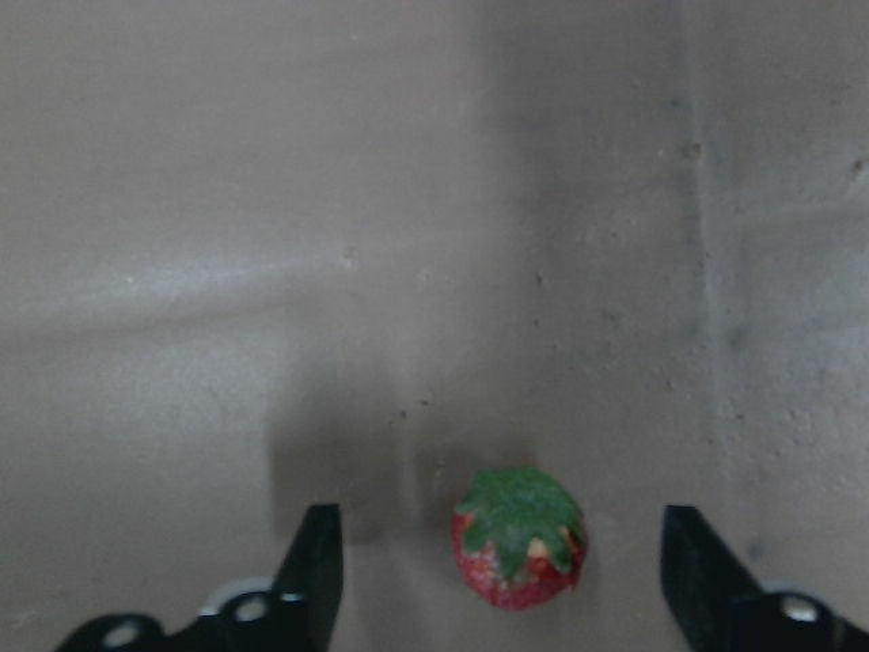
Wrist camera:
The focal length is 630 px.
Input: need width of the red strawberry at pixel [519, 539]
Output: 2.8 centimetres
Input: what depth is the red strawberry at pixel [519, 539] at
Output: 12.7 centimetres
